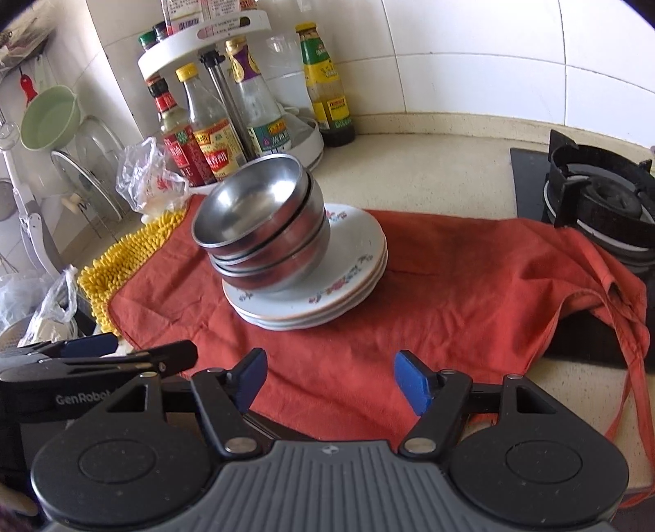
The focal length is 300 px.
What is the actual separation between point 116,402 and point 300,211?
18.9cm

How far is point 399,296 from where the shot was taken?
0.280 meters

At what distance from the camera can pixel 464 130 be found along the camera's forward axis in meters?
0.500

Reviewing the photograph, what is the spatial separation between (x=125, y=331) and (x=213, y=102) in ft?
1.177

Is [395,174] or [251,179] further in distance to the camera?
[395,174]

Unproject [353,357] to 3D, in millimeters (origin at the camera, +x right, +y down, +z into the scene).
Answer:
(20, 60, 246)

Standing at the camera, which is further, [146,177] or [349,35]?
[349,35]

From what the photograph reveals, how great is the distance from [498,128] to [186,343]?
60.2 centimetres

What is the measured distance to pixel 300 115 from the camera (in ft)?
2.079

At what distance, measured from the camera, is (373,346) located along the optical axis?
250 mm

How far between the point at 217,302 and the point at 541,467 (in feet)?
1.139

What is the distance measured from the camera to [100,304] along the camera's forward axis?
1.237 ft

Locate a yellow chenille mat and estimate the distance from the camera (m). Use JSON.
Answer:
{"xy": [123, 254], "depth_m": 0.456}

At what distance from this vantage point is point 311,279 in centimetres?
28.8

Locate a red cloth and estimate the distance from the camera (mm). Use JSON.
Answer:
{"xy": [471, 287], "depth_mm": 266}

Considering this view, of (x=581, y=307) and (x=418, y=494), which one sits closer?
(x=418, y=494)

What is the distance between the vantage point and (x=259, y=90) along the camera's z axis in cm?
39.0

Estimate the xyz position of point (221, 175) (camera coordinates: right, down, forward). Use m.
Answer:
(-0.179, -0.179, 0.459)

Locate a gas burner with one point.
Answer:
(602, 197)

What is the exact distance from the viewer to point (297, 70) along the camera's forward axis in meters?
0.549
